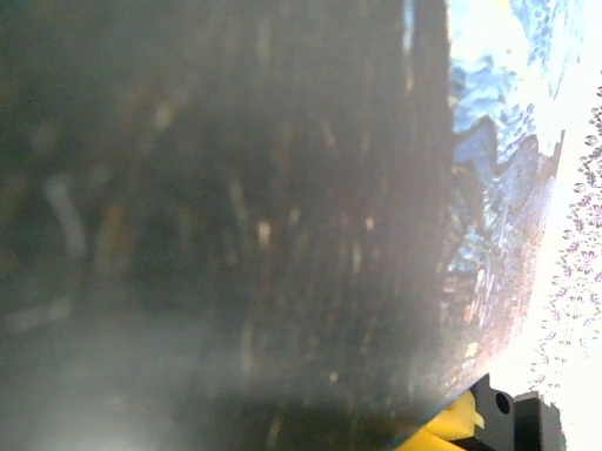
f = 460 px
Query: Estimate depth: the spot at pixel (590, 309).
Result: From the viewpoint of this photo, the spot at pixel (590, 309) is 605 millimetres away.
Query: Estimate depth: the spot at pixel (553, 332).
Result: From the viewpoint of this photo, the spot at pixel (553, 332) is 614 millimetres away.
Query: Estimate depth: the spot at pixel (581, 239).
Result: From the viewpoint of this photo, the spot at pixel (581, 239) is 603 millimetres away.
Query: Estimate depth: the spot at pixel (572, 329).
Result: From the viewpoint of this photo, the spot at pixel (572, 329) is 610 millimetres away.
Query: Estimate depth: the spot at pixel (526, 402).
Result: From the viewpoint of this photo, the spot at pixel (526, 402) is 143 millimetres away.
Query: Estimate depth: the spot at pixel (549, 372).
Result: From the viewpoint of this photo, the spot at pixel (549, 372) is 618 millimetres away.
